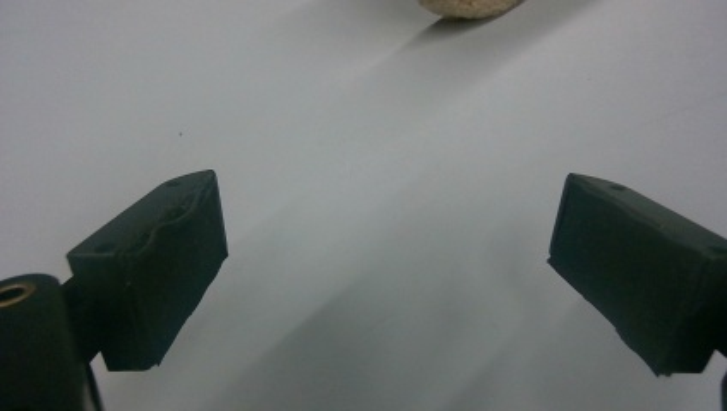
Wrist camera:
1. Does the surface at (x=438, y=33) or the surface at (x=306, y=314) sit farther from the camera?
the surface at (x=438, y=33)
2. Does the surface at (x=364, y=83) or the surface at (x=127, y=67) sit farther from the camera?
the surface at (x=127, y=67)
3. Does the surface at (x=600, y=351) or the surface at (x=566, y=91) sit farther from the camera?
the surface at (x=566, y=91)
